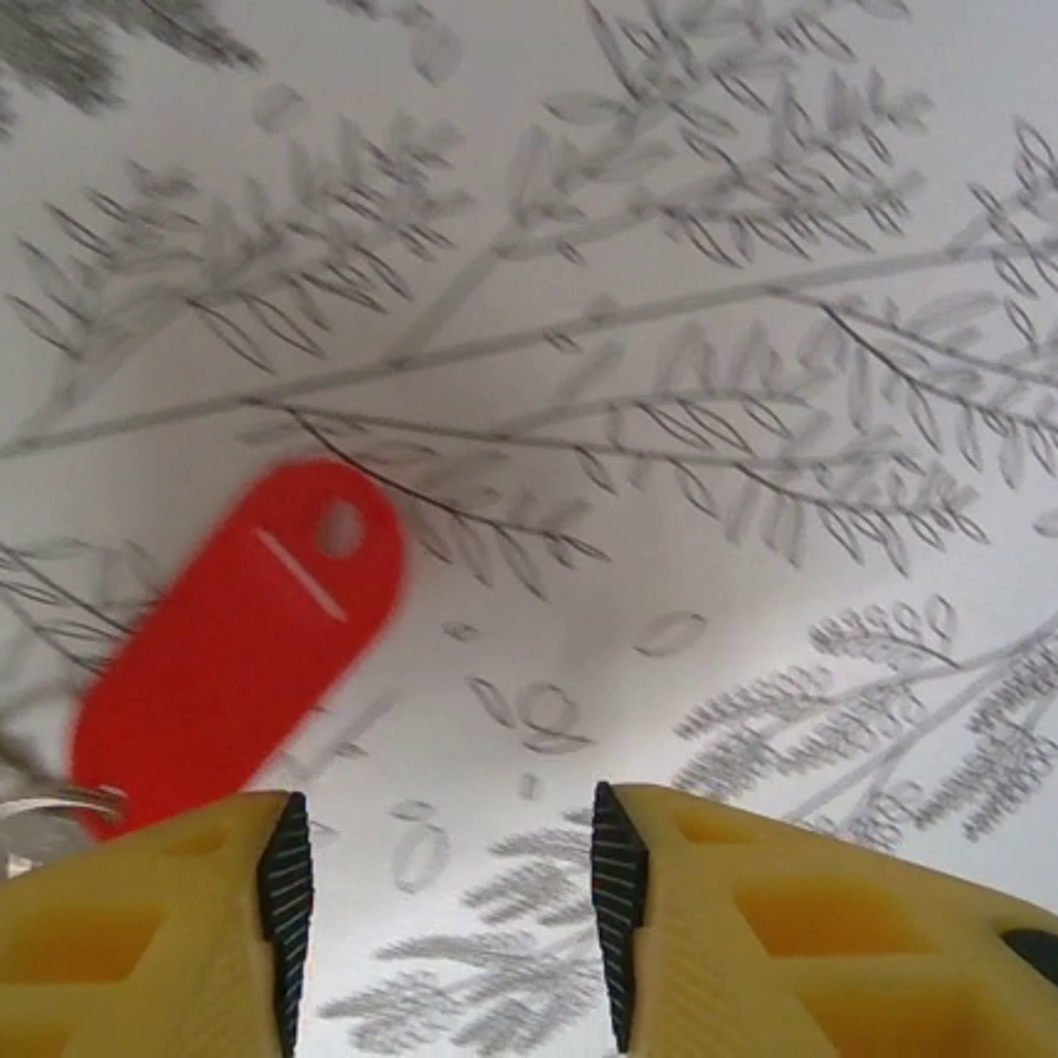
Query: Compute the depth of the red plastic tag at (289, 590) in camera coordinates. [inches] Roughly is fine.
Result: roughly 4in
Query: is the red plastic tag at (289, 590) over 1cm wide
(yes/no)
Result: yes
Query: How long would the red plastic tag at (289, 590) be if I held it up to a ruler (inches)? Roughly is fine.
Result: roughly 2in
